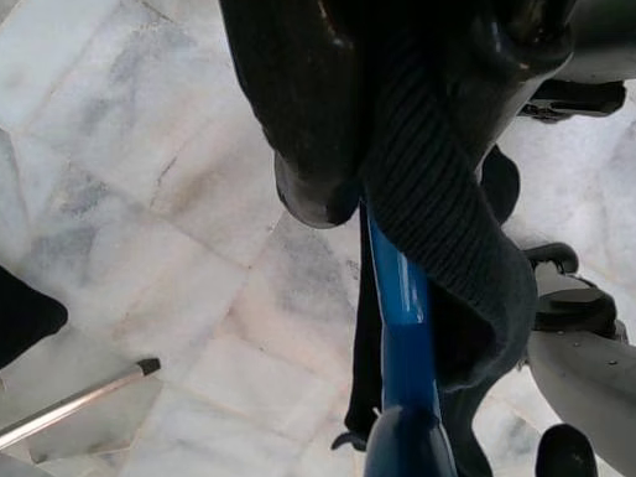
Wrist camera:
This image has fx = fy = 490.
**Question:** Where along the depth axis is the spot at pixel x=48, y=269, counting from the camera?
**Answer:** In camera coordinates, the spot at pixel x=48, y=269 has a depth of 918 millimetres.

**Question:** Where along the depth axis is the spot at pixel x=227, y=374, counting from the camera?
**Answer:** In camera coordinates, the spot at pixel x=227, y=374 has a depth of 907 millimetres.

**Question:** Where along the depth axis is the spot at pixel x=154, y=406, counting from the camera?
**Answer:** In camera coordinates, the spot at pixel x=154, y=406 has a depth of 945 millimetres.

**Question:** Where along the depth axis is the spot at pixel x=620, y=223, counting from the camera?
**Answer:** In camera coordinates, the spot at pixel x=620, y=223 has a depth of 744 millimetres.

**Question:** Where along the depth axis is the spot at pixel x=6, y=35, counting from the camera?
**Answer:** In camera coordinates, the spot at pixel x=6, y=35 has a depth of 842 millimetres.

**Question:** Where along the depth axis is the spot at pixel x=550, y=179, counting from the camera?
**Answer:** In camera coordinates, the spot at pixel x=550, y=179 has a depth of 748 millimetres.

